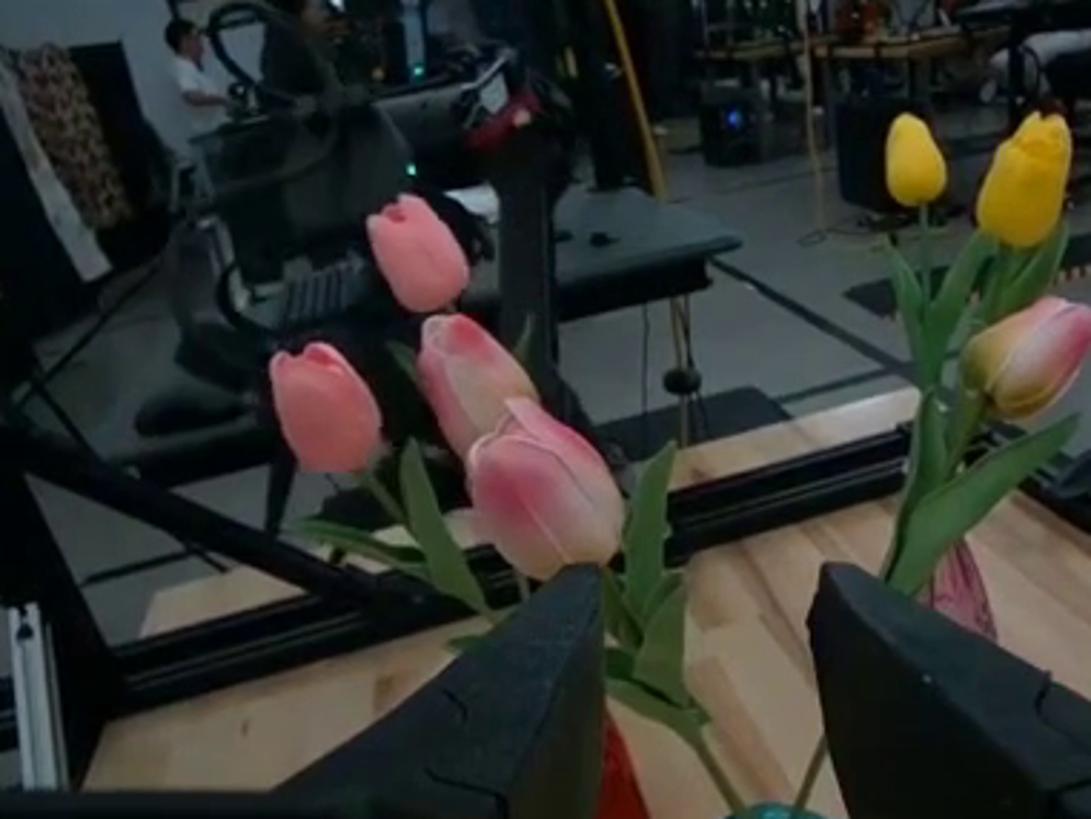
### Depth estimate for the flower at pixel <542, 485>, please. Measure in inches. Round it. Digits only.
8

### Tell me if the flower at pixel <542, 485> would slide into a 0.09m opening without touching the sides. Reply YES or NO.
YES

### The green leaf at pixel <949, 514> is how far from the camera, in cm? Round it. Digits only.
31

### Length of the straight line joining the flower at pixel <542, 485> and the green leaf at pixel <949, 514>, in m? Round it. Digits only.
0.16

